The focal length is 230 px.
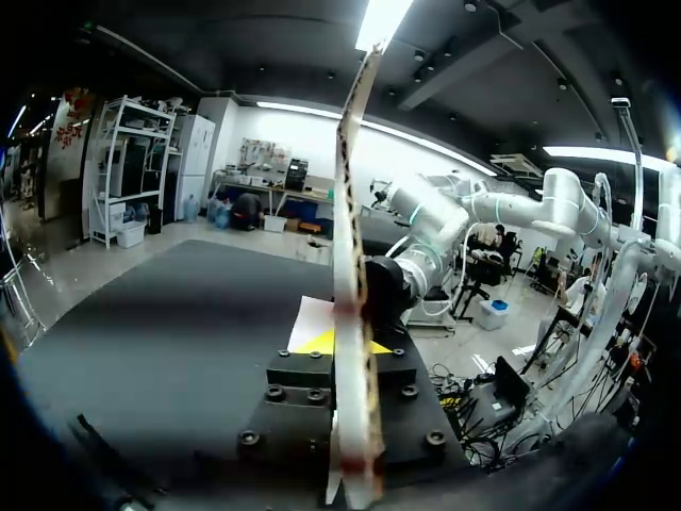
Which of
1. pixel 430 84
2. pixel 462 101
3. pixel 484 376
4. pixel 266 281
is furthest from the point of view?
pixel 462 101

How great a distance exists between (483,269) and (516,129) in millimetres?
3443

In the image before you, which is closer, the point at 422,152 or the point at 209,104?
the point at 209,104

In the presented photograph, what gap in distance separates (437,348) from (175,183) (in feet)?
14.115

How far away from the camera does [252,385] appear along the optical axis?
238 millimetres

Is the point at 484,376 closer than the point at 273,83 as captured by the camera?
Yes

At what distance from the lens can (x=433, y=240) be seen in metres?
0.439

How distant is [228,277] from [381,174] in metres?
4.740

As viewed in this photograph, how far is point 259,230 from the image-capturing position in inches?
149.35

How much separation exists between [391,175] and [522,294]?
13.389 ft

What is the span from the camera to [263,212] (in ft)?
14.154

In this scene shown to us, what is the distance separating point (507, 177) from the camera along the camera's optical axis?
16.047 feet

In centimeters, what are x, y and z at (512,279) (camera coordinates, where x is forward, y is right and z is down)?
(487.5, 468.8, 82.6)

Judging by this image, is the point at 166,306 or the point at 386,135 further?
the point at 386,135

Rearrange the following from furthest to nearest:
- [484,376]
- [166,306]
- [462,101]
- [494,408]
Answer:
[462,101]
[484,376]
[494,408]
[166,306]

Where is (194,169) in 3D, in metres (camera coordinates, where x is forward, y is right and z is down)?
(3.257, -2.689, -1.449)

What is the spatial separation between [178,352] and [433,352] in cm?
178.0

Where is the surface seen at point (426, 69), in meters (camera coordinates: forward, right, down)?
(2.436, 1.279, -2.746)

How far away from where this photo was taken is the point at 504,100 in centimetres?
238.6

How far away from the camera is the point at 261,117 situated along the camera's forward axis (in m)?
4.228

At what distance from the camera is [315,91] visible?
3.744m

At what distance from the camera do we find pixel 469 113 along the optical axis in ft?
11.325

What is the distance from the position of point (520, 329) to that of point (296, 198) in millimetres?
4477
